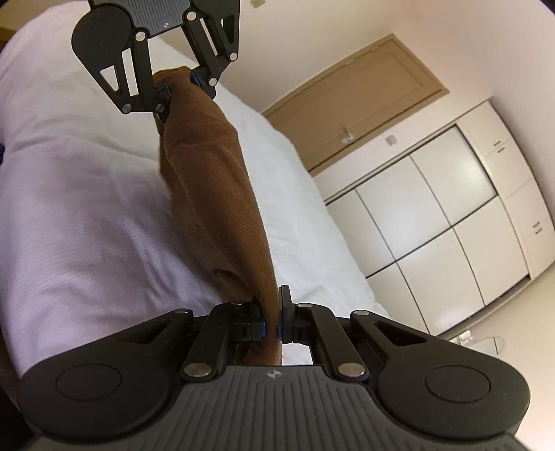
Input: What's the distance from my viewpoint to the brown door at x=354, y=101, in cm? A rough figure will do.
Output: 214 cm from the camera.
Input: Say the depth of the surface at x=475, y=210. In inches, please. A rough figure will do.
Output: Close to 71 in.
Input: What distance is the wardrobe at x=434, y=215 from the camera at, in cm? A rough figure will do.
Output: 196 cm, roughly.
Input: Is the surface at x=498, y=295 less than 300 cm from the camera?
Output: Yes.
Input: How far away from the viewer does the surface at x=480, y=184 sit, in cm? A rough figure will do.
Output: The camera is 177 cm from the surface at x=480, y=184.
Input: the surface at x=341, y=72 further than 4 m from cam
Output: No.
